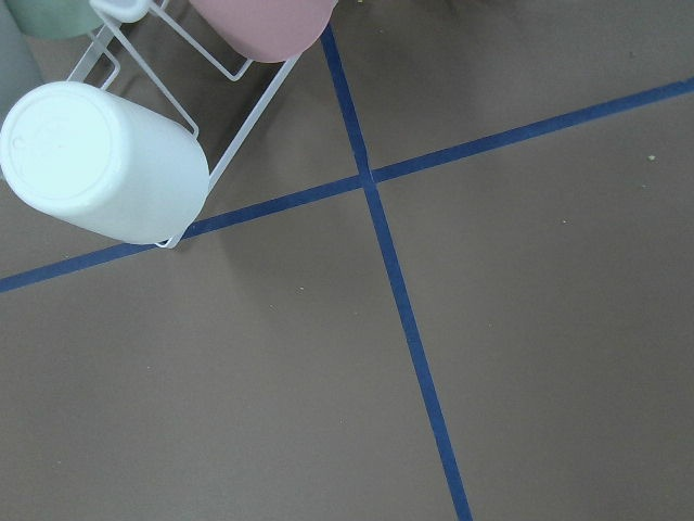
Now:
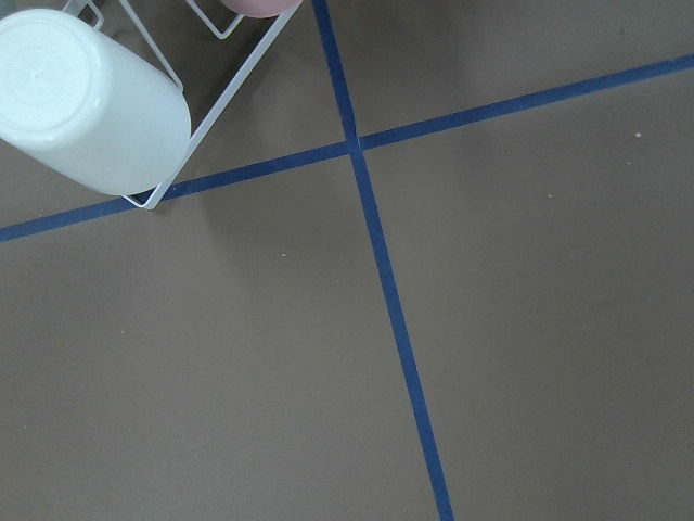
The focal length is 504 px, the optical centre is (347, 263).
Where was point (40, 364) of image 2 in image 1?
[70, 400]
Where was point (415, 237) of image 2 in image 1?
[431, 266]
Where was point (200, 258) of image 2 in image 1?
[220, 294]
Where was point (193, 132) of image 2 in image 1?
[211, 172]
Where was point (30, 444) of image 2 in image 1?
[63, 479]
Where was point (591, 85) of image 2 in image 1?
[602, 109]
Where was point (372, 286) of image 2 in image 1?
[389, 316]
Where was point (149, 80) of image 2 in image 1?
[167, 138]
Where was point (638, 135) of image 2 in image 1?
[652, 158]
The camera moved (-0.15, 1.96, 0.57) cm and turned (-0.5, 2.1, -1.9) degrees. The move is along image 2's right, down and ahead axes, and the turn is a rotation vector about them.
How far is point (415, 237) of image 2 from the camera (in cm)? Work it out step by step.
Same point in image 1: (431, 266)
Lens distortion: small
With the camera's turn undone = (431, 266) rotated by (0.5, -2.1, 1.9) degrees = (412, 264)
Parallax in y = 264 − 237 = 27 px
Pixels from centre = 264 − 263 = 1 px
Depth = (focal length × move down − pixels from centre × move ahead) ÷ parallax = (504 × 1.96 − 1 × 0.57) ÷ 27 = (987.84 − 0.57) ÷ 27 = 987.27 ÷ 27 = 36.6 cm
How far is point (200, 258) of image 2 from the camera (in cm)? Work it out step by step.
Same point in image 1: (220, 294)
Lens distortion: small
With the camera's turn undone = (220, 294) rotated by (0.5, -2.1, 1.9) degrees = (199, 285)
Parallax in y = 285 − 258 = 27 px
Pixels from centre = 285 − 263 = 22 px
Depth = (focal length × move down − pixels from centre × move ahead) ÷ parallax = (504 × 1.96 − 22 × 0.57) ÷ 27 = (987.84 − 12.54) ÷ 27 = 975.3 ÷ 27 = 36.1 cm
